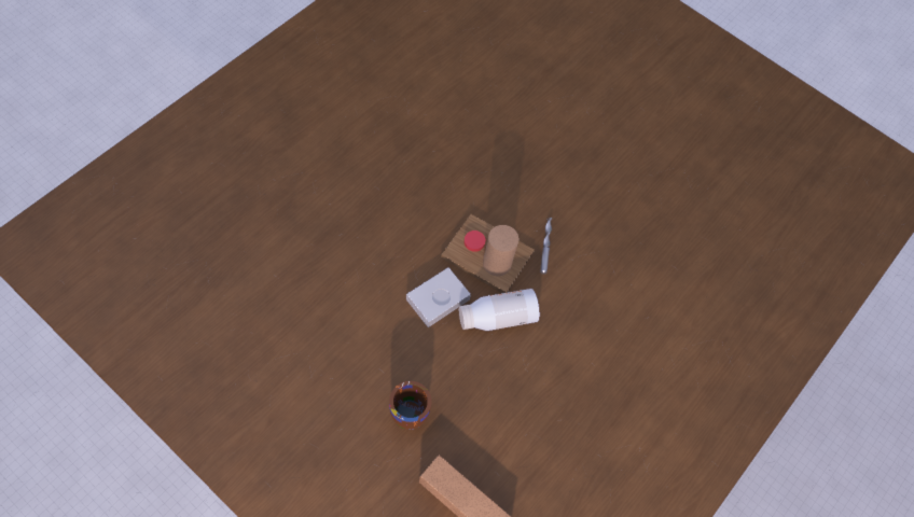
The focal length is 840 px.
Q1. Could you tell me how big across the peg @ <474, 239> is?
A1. Approx. 0.028 metres.

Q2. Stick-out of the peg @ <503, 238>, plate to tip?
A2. Approx. 0.070 metres.

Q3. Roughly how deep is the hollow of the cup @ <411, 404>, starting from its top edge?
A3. Approx. 0.049 metres.

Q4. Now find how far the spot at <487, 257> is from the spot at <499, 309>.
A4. Approx. 0.074 metres.

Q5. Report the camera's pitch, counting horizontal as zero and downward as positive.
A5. Approx. 62°.

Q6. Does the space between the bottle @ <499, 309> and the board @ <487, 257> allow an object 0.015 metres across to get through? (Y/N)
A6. N.

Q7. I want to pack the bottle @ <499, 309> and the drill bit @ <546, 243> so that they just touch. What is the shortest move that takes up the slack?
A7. Approx. 0.042 metres.

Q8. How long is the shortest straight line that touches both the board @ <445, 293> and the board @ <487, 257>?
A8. Approx. 0.014 metres.

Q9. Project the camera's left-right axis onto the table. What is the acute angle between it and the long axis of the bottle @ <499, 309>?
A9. Approx. 13°.

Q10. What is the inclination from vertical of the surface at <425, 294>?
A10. Approx. 90°.

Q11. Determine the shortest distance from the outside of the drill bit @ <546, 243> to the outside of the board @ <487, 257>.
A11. Approx. 0.011 metres.

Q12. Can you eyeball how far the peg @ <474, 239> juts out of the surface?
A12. Approx. 0.008 metres.

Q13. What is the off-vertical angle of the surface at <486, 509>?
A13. Approx. 90°.

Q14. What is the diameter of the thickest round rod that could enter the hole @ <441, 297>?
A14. Approx. 0.024 metres.

